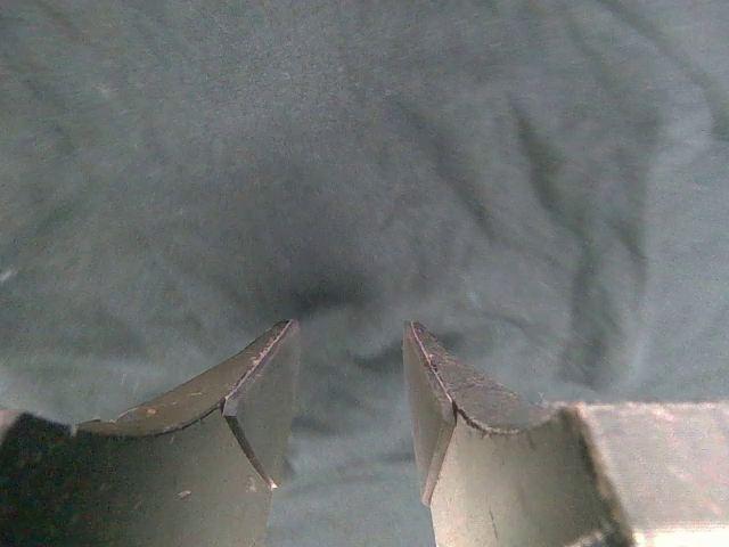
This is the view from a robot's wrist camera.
The fabric seen at x=365, y=148 appears at a camera distance of 13.9 cm.
Seen from the camera, of the surface at x=500, y=251 and the surface at x=392, y=515 the further one is the surface at x=392, y=515.
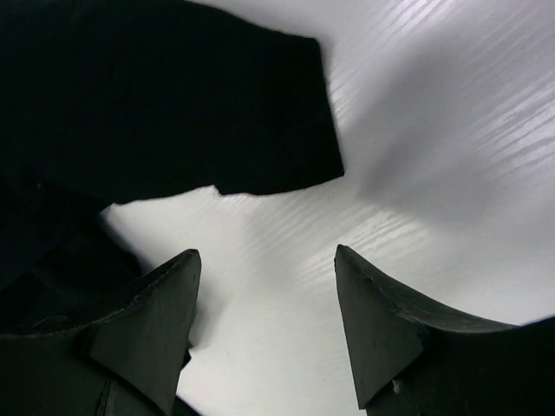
The surface at x=511, y=40 appears at a camera distance of 12.2 cm.
Seen from the camera, of the surface at x=236, y=341 and the sleeve seen at x=174, y=113 the further one is the surface at x=236, y=341.
